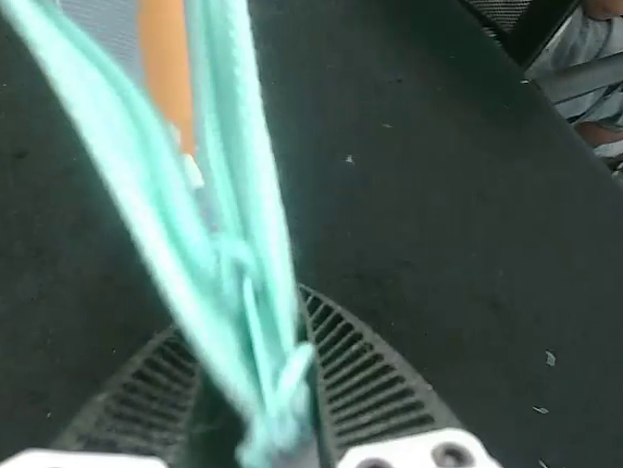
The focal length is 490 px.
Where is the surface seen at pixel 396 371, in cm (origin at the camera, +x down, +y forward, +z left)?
(2.8, 10.1, -1.7)

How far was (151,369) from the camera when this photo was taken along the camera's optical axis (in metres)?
0.10

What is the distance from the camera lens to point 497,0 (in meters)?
0.53

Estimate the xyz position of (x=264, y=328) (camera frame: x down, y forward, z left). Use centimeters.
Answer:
(2.2, 11.5, 1.1)

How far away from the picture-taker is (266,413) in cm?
10.9

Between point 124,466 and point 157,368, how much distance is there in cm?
2.7

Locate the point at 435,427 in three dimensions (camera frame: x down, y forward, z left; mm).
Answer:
(34, 89, -22)

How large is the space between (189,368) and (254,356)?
0.02m

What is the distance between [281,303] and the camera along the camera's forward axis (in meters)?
0.12

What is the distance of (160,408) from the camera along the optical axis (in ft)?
0.30

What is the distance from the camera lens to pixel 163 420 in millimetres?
89

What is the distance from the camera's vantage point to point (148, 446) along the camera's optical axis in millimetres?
84

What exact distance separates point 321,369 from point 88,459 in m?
0.05

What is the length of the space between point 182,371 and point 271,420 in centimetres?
2.3

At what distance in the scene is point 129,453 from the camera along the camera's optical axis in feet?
0.27

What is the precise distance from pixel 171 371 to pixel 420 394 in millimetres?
50

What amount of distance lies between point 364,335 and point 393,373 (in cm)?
1.4

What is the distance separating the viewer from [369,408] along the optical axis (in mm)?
94
